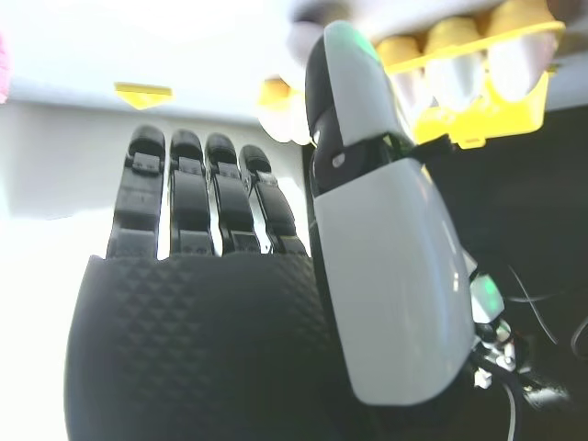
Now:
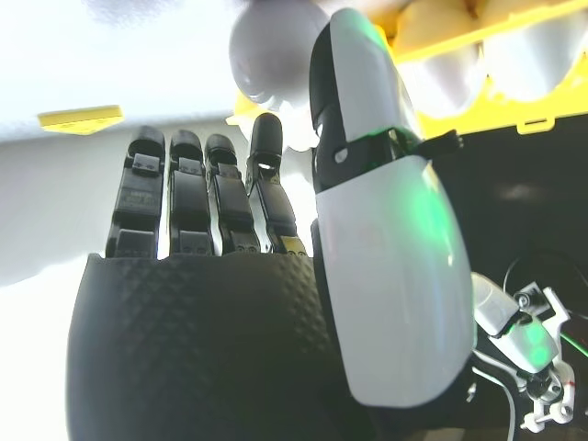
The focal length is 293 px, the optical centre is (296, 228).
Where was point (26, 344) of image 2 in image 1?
[49, 275]
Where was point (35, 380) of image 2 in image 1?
[51, 309]
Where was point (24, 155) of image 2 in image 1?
[78, 119]
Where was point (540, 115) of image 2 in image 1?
[475, 134]
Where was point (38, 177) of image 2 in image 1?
[85, 139]
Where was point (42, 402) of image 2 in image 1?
[53, 330]
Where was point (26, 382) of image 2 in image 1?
[43, 309]
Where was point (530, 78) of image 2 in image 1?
[451, 89]
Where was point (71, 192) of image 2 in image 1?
[109, 156]
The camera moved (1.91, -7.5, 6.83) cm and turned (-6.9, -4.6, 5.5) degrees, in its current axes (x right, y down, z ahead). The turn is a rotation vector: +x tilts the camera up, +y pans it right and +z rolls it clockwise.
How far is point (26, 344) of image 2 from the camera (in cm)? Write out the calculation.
In image 1: (49, 275)
Lens distortion: too large to triangulate
Depth by eye ≈ 26.7 cm
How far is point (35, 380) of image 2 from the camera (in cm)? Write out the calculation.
In image 1: (51, 309)
Lens distortion: too large to triangulate
Depth by eye ≈ 27.0 cm
